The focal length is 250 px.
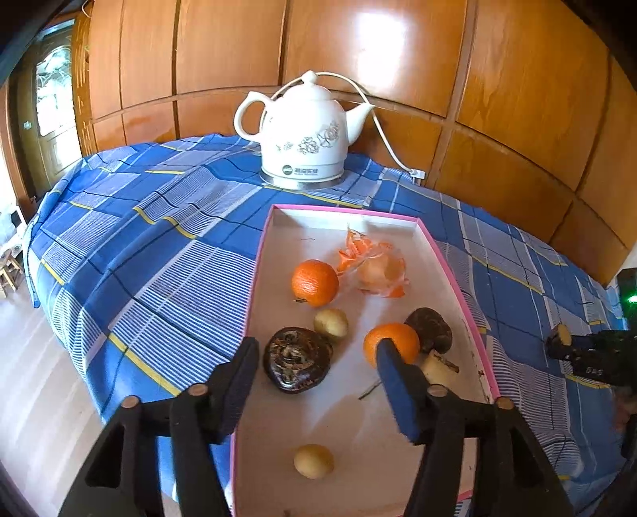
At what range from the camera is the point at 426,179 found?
477 mm

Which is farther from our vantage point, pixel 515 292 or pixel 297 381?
pixel 515 292

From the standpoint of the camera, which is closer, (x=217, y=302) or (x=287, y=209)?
(x=217, y=302)

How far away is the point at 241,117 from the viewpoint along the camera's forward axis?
33.9 cm

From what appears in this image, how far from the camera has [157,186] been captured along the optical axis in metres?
0.372

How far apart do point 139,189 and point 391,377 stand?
51.5 cm

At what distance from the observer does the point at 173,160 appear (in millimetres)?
473

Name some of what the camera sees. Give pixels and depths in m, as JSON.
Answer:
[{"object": "pink-rimmed tray", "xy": [258, 278], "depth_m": 0.202}, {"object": "white kettle", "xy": [305, 135], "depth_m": 0.316}, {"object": "dark brown fruit", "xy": [297, 360], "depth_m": 0.152}]

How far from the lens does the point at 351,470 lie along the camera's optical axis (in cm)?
12.1

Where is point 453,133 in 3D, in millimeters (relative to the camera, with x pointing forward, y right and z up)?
(385, 286, 302)

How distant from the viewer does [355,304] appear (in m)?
0.219

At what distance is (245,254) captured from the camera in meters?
0.256

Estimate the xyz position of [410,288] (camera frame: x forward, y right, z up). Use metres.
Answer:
(0.239, 0.096, -0.012)

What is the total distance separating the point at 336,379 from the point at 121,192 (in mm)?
520

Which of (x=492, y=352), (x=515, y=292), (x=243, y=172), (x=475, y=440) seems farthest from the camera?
(x=243, y=172)

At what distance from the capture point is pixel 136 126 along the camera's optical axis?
60.9 centimetres

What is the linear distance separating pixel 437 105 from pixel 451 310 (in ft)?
1.388

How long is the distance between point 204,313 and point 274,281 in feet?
0.236
